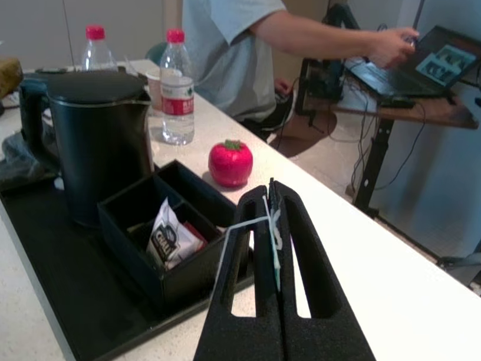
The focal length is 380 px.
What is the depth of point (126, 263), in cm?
46.6
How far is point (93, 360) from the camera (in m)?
0.36
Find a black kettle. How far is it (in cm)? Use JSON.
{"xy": [96, 99], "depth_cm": 44.2}
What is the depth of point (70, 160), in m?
0.49
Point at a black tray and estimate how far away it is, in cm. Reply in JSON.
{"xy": [109, 318], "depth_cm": 41.5}
